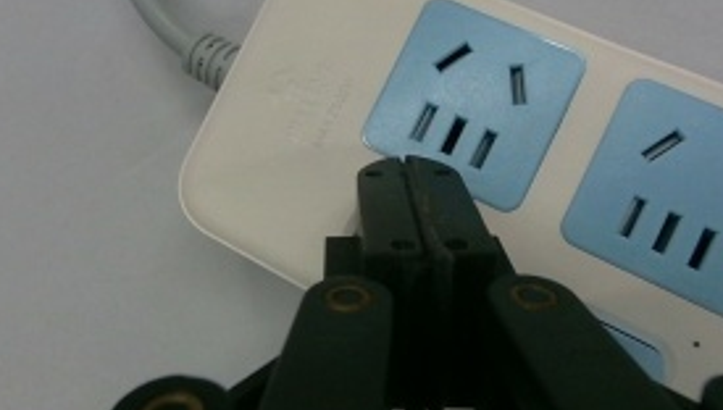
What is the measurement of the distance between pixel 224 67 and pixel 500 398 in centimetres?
9.4

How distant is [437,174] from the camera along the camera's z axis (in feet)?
0.33

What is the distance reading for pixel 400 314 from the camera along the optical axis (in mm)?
79

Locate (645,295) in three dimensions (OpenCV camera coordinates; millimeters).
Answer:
(51, 16, 103)

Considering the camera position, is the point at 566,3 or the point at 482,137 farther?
the point at 566,3

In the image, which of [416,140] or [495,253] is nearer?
[495,253]

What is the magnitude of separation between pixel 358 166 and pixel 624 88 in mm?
53

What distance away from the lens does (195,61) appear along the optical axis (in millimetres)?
134

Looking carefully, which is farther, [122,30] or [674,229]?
[122,30]

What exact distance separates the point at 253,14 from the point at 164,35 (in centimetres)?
2.7

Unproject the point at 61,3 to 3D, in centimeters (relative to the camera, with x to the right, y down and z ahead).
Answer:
(-8.9, -6.0, 16.5)

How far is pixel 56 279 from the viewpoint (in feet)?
0.52

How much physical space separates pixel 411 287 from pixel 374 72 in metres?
0.05

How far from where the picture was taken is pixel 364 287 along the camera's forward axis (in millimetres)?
74

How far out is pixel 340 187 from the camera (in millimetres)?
115

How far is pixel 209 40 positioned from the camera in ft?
0.44

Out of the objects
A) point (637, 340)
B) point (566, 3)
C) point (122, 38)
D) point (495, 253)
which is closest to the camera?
point (495, 253)

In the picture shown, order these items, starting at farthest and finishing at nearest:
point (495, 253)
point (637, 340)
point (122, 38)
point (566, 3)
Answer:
point (122, 38)
point (566, 3)
point (637, 340)
point (495, 253)

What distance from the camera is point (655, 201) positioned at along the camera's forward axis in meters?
0.10

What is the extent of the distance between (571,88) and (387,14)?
39 millimetres

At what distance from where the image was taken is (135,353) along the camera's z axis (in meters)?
0.15

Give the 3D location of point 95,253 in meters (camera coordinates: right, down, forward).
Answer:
(-0.073, 0.013, 0.157)

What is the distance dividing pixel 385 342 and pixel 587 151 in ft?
0.21
